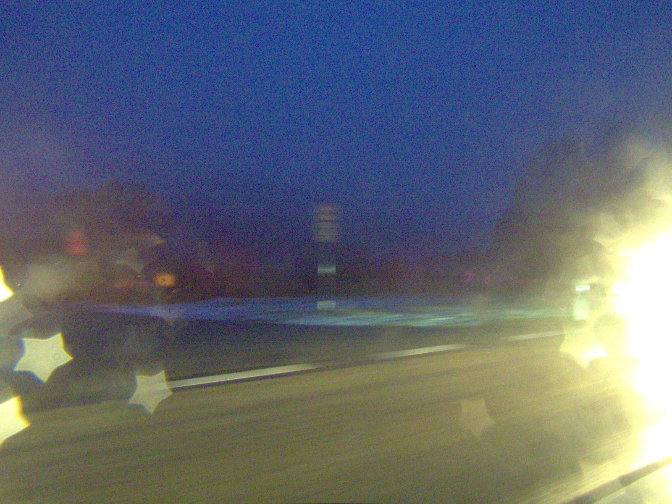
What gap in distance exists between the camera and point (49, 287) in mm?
21300

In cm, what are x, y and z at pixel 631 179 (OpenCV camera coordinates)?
(2220, -528, 3105)

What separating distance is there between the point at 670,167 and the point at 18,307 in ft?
136

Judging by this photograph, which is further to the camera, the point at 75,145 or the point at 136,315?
the point at 75,145

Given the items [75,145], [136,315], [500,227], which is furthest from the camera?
[500,227]

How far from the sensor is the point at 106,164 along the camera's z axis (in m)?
22.3

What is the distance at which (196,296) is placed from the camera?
19.5m

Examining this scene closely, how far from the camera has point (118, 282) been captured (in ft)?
66.0

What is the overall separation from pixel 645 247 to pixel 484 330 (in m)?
34.5

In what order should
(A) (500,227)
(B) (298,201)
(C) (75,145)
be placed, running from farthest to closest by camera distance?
(A) (500,227) → (C) (75,145) → (B) (298,201)

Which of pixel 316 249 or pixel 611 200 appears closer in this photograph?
pixel 316 249

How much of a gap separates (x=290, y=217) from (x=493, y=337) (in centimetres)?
669

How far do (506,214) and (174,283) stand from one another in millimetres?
52377

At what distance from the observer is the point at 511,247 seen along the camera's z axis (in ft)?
192

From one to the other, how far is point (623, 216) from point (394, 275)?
20405 millimetres

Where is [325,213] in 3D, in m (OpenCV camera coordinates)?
(-0.32, -1.09, 12.22)

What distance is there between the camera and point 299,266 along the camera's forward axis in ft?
76.9

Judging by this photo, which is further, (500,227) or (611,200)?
(500,227)

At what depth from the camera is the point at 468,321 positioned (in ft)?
31.3

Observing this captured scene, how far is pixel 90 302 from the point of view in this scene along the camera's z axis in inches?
761

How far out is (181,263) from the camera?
20.8 meters

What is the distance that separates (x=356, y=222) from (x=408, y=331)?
4.85m

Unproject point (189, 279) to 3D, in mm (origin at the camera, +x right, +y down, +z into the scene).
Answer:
(-7201, 1308, 20291)
